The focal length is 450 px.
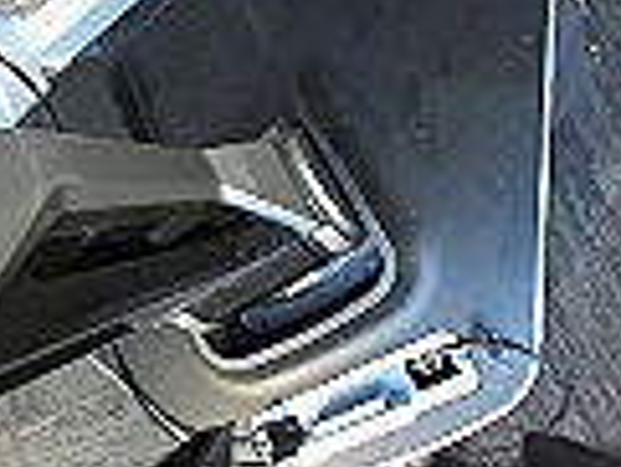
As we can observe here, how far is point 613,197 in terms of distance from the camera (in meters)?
0.611

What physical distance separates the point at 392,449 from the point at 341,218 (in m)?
0.217

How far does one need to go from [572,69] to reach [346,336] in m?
0.309

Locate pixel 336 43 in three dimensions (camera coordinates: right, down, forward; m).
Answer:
(0.024, -0.178, 0.419)

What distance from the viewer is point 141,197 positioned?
200mm

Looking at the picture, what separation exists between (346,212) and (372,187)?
58mm

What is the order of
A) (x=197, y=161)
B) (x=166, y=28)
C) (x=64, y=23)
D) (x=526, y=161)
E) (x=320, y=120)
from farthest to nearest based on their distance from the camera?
(x=64, y=23)
(x=166, y=28)
(x=320, y=120)
(x=526, y=161)
(x=197, y=161)

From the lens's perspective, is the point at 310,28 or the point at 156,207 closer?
the point at 156,207

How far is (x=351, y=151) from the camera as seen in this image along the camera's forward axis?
1.356ft

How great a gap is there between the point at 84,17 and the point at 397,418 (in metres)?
0.803

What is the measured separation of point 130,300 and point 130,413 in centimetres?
84.1

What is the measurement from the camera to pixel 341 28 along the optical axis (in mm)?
417

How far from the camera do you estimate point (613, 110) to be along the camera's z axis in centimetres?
60.1

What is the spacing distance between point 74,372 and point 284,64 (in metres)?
0.796

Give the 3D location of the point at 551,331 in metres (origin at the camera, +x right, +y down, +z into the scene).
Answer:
(0.347, 0.140, 0.649)

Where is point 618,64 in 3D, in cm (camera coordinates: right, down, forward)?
(40.5, -22.3, 59.5)

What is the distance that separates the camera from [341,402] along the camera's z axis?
16.34 inches

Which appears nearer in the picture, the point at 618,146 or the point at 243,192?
the point at 243,192

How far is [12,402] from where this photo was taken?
967 millimetres

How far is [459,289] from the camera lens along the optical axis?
1.251 ft

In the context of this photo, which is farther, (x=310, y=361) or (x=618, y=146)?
(x=618, y=146)

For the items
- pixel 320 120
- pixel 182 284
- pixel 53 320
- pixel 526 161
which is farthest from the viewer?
pixel 320 120

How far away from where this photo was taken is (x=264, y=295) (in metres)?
0.395
